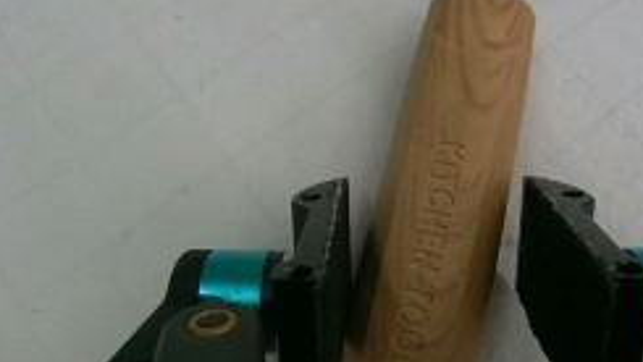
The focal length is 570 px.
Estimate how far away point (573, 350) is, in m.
0.07
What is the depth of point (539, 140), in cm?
11.6
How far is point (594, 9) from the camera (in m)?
0.12
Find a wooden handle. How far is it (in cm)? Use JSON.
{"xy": [429, 253], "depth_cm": 9.0}
